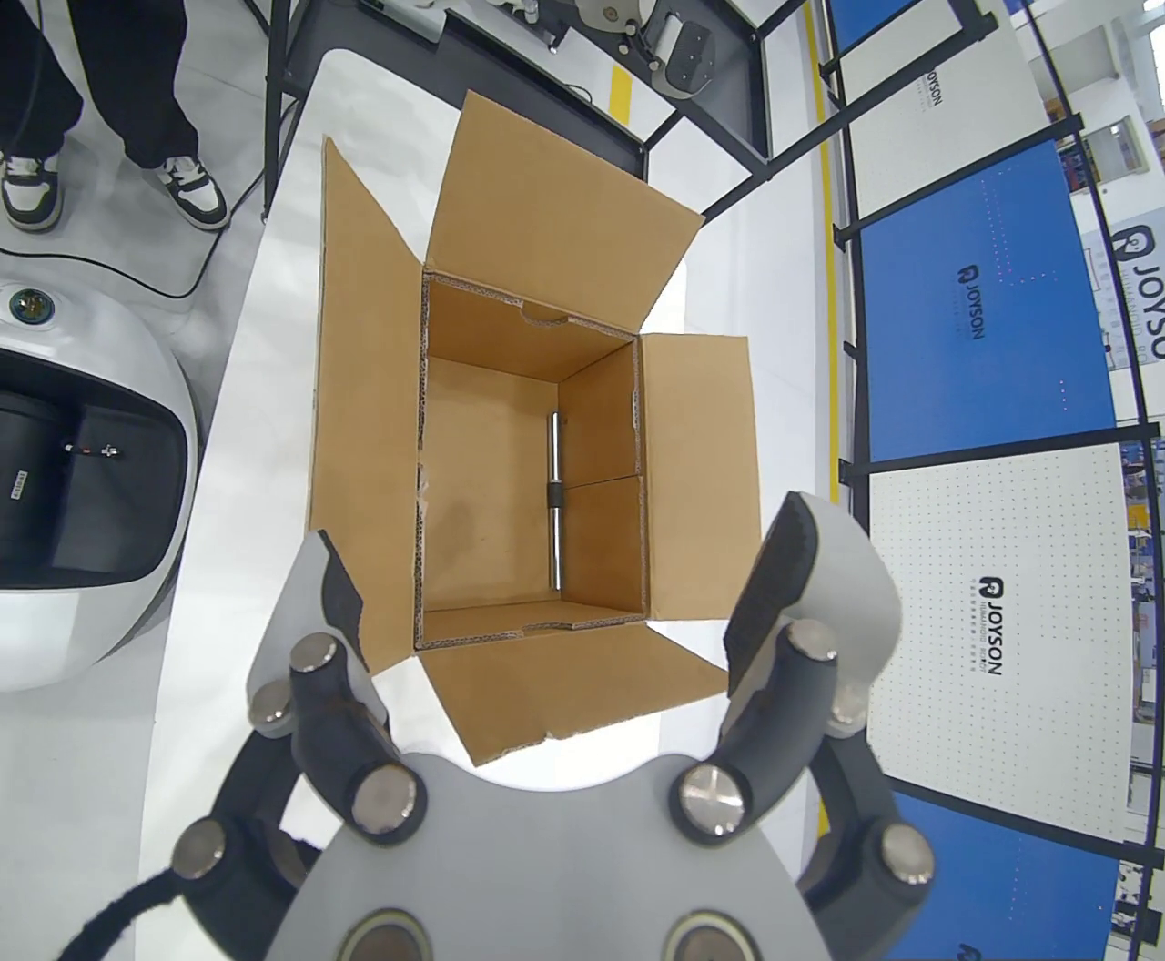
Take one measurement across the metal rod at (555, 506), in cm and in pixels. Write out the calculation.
Actual size: about 23.0 cm
Opposite edges: (555, 411), (555, 589)
Size in pixels = 589 - 411 = 178 px
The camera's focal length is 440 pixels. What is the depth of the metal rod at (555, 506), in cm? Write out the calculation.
Depth = focal length * actual size / size in pixels = 440 * 23.0 / 178 = 56.9 cm
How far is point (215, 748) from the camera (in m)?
0.379
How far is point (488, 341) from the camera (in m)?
0.466
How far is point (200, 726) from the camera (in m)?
0.375
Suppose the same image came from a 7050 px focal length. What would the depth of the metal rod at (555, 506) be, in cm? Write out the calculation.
Depth = focal length * actual size / size in pixels = 7050 * 23.0 / 178 = 911.0 cm
